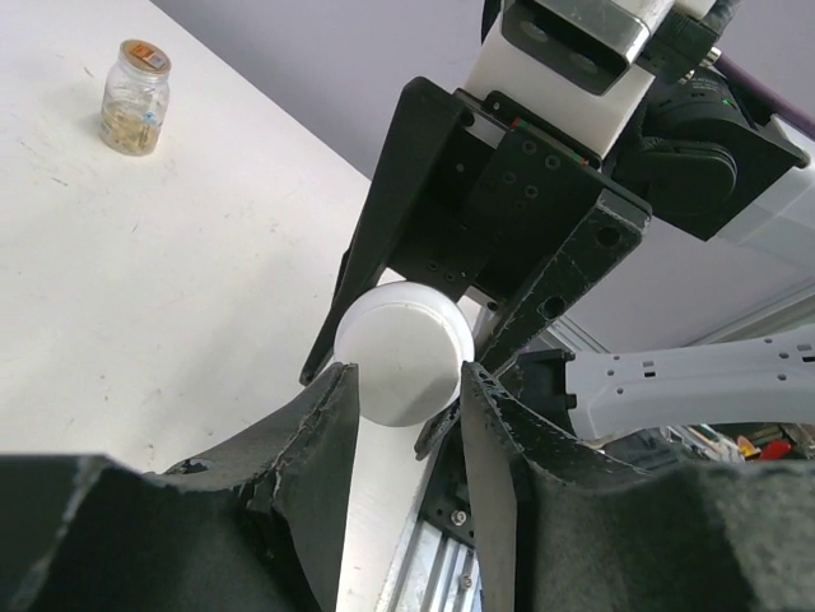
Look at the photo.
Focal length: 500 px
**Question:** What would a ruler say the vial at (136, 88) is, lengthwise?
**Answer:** 10.2 centimeters

